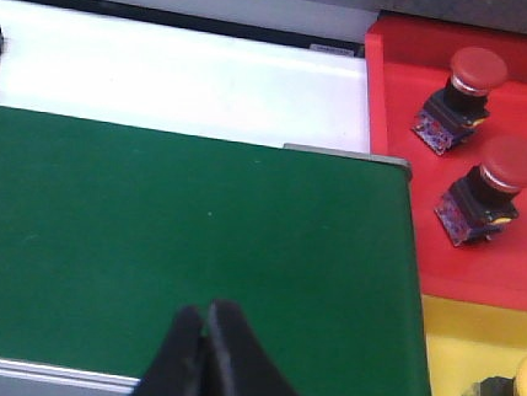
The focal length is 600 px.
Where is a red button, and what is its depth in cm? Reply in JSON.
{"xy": [476, 65], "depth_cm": 40.9}
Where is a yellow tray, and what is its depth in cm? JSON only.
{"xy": [476, 342], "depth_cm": 37.3}
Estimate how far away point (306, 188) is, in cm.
34.7
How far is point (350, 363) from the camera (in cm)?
28.9
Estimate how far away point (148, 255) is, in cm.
31.3
